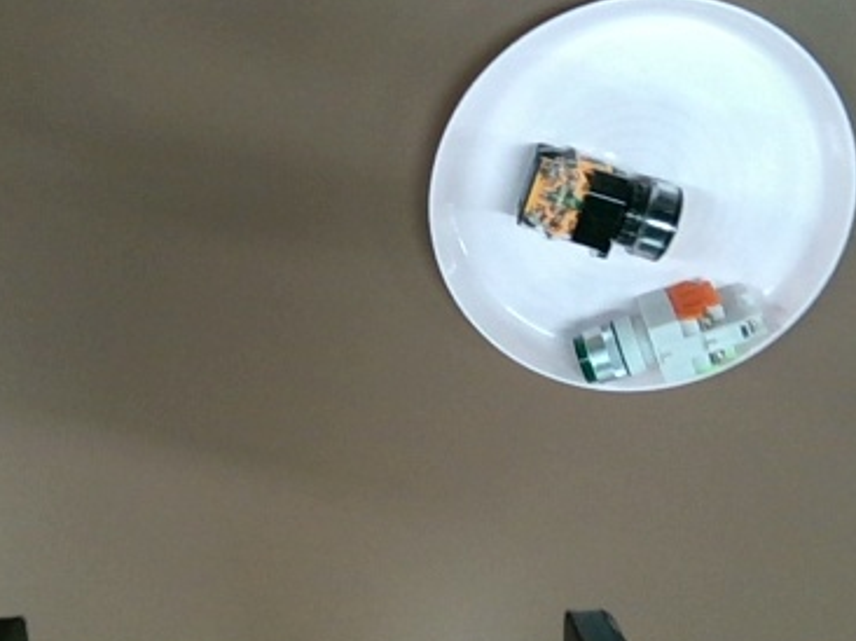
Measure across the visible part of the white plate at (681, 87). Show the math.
Real size: about 18.4 cm
Opposite edges: (431, 218), (854, 150)
Size in pixels = sqrt((854 - 431)^2 + (218 - 150)^2) = 428 px
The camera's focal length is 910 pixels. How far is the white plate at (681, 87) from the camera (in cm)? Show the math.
Depth = focal length * real size / size in pixels = 910 * 18.4 / 428 = 39.1 cm
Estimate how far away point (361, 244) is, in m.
0.444
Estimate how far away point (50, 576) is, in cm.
55.9
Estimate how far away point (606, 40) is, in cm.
38.6
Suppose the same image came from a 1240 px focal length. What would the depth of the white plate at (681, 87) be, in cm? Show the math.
Depth = focal length * real size / size in pixels = 1240 * 18.4 / 428 = 53.3 cm
